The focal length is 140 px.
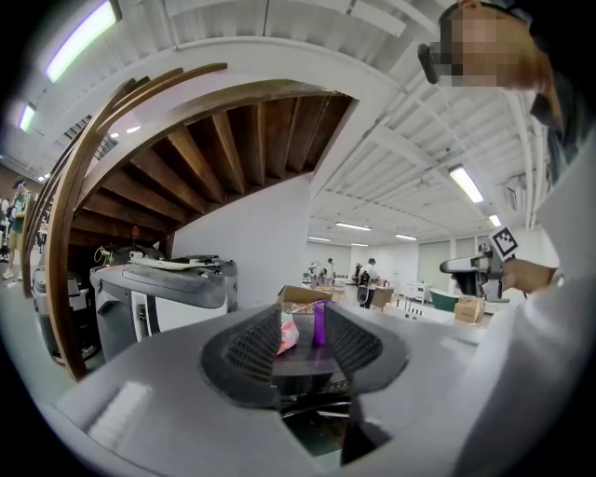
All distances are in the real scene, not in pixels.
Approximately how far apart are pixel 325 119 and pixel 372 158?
881 mm

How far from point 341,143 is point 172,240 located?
2.285 metres

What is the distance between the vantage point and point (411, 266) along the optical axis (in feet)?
16.664

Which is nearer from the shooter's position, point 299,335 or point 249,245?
point 299,335

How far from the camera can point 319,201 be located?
3175mm

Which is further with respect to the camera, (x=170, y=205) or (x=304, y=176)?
(x=304, y=176)

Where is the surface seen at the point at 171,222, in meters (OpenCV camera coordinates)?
(-1.595, -0.184, 1.395)

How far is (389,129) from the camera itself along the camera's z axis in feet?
3.603

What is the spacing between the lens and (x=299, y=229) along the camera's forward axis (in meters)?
1.859

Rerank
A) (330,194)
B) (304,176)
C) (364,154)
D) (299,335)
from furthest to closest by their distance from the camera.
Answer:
(330,194) > (304,176) > (364,154) > (299,335)

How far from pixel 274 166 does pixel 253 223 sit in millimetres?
730

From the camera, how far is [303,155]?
1.483 meters

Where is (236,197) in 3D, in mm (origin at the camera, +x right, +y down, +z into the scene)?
(-805, -508, 1660)

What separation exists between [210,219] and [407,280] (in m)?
7.086

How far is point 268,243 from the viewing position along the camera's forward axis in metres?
1.723

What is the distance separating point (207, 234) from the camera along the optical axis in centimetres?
155.1

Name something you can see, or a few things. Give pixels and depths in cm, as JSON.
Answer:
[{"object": "bag", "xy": [286, 333], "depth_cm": 44.9}]

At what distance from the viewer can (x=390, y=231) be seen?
4.650 metres
